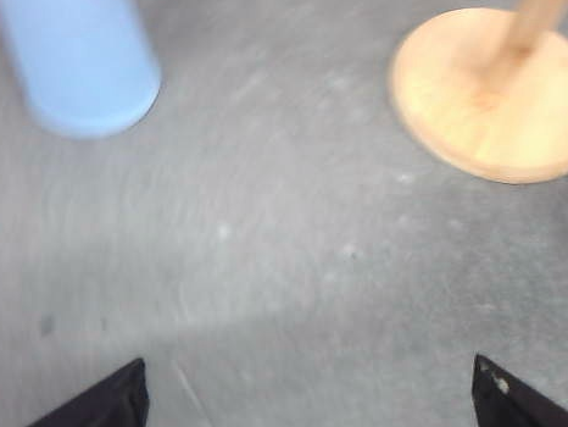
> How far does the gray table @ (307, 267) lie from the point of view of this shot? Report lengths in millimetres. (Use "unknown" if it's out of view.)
331 mm or so.
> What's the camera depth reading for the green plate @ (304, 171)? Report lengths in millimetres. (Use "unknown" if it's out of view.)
unknown
